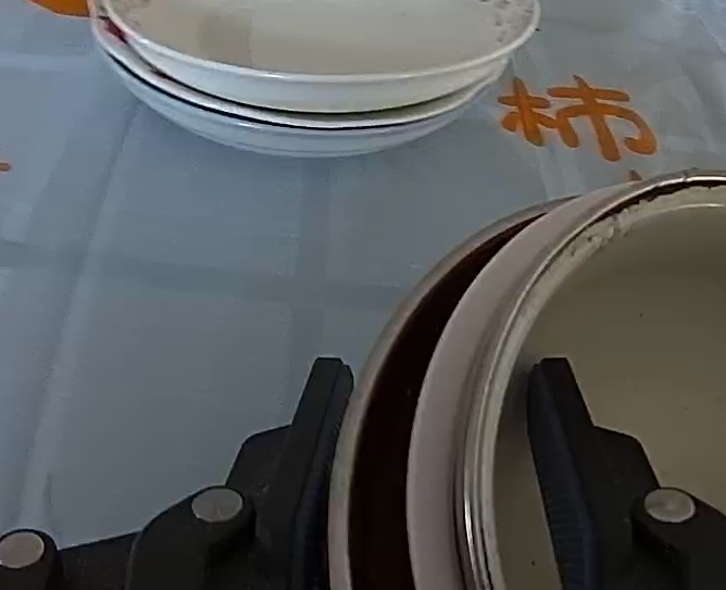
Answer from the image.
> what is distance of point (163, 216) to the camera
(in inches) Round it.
9in from the camera.
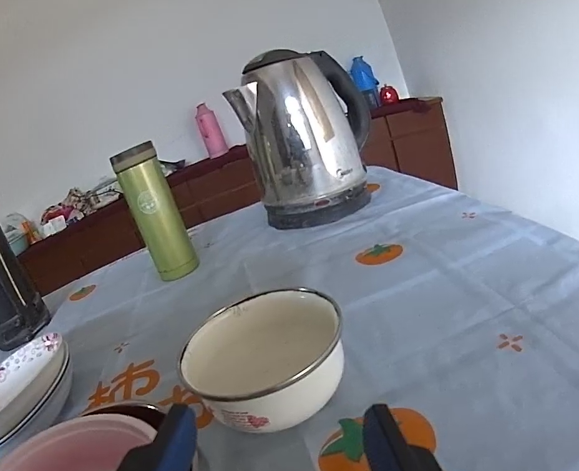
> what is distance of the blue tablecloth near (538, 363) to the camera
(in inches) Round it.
7in from the camera.
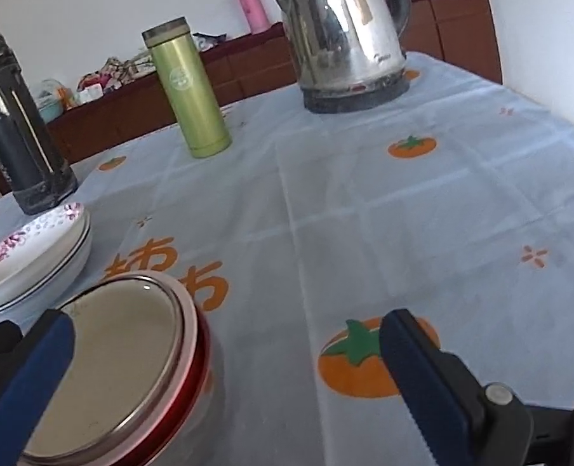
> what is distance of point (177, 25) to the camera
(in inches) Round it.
16in from the camera.
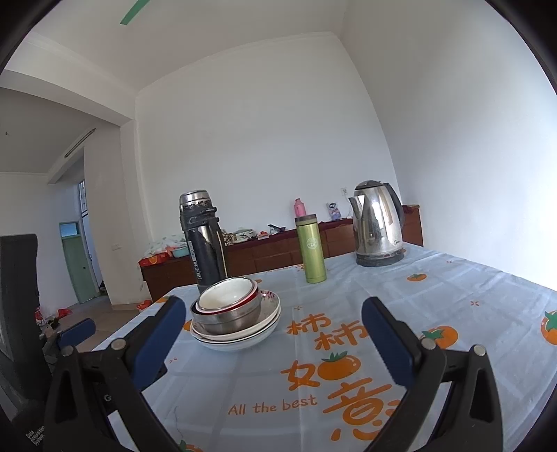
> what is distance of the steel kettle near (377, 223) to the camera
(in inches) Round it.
22in from the camera.
